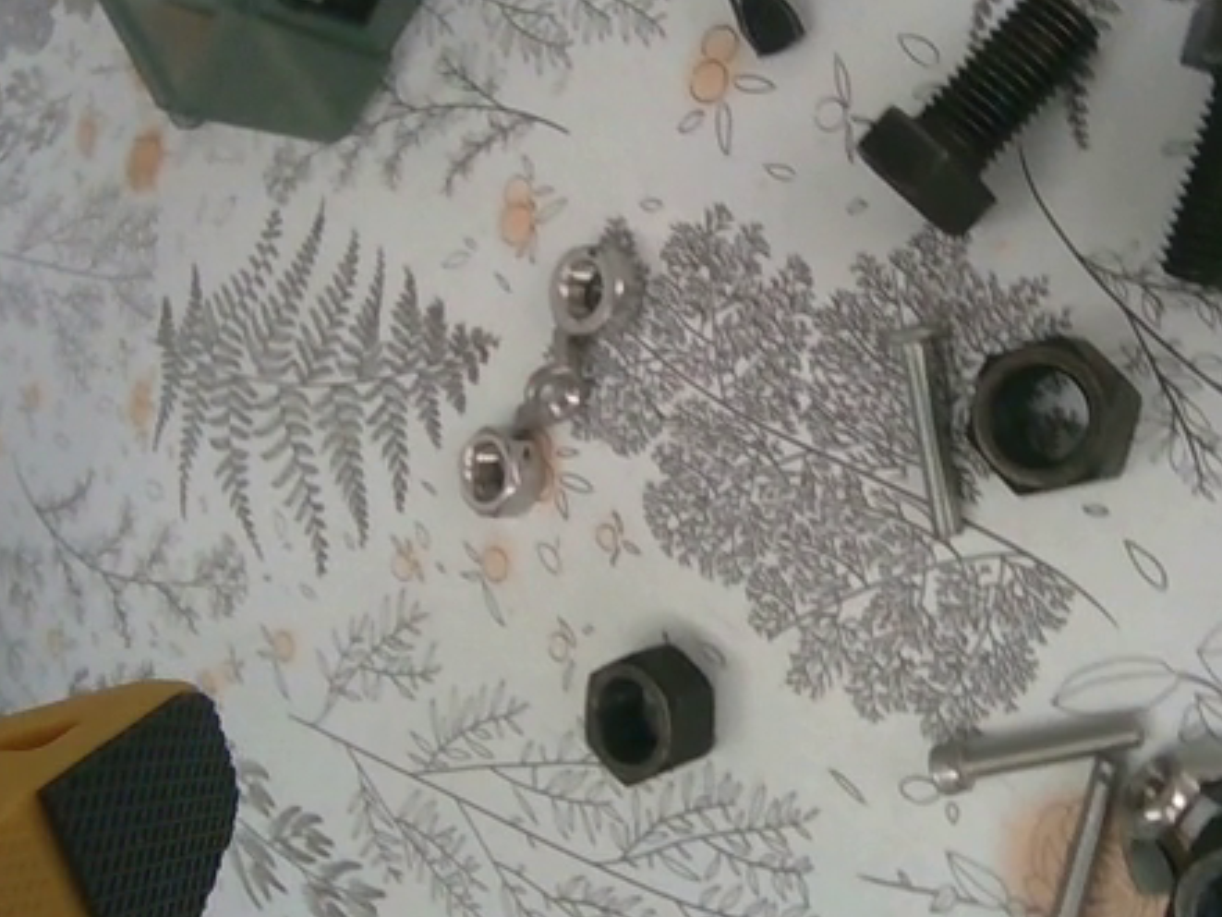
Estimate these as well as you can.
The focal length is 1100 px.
### With a barrier placed midway between the dark hex nut seen at 649,702 and the slim silver screw seen at 913,347, which side of it in the image, left or right, would the arm reach to grab the dark hex nut seen at 649,702?
Options: right | left
left

### Which object has less sideways clearance from the picture's right border, the slim silver screw seen at 913,347 or the dark hex nut seen at 649,702?
Options: the dark hex nut | the slim silver screw
the slim silver screw

